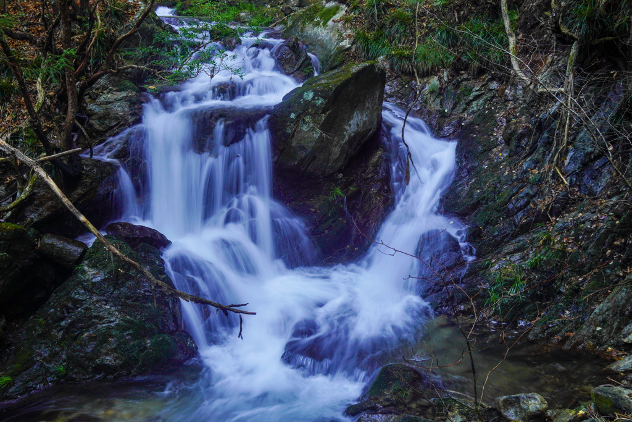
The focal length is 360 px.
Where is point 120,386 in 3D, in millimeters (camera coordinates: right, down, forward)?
(-2215, 1981, 4062)

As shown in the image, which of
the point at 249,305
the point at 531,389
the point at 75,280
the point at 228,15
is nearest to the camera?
the point at 531,389

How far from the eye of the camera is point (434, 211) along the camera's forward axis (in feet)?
22.3

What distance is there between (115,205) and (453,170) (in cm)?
631

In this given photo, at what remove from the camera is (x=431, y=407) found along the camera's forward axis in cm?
355

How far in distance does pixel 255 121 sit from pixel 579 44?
5584mm

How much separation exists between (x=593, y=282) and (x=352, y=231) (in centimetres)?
389

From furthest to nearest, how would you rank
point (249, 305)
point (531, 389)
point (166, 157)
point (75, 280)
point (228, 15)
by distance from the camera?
point (228, 15)
point (166, 157)
point (249, 305)
point (75, 280)
point (531, 389)

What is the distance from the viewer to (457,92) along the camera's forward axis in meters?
8.27

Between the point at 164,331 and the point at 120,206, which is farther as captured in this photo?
the point at 120,206

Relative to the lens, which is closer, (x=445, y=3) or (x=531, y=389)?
(x=531, y=389)

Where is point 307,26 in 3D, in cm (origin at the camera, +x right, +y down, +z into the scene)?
(-27, -596, 1164)

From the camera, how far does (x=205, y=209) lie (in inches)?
271

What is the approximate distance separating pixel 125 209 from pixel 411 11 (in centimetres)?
835

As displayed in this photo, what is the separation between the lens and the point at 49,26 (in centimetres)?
584

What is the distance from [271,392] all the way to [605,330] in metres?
3.78

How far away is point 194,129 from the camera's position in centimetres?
717

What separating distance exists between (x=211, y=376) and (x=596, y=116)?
21.0 feet

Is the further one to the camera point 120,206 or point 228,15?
point 228,15

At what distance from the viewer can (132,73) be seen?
8211 mm

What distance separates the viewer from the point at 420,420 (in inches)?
125

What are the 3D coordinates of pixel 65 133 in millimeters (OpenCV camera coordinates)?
(-3819, -1174, 5473)

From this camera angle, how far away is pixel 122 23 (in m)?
8.59
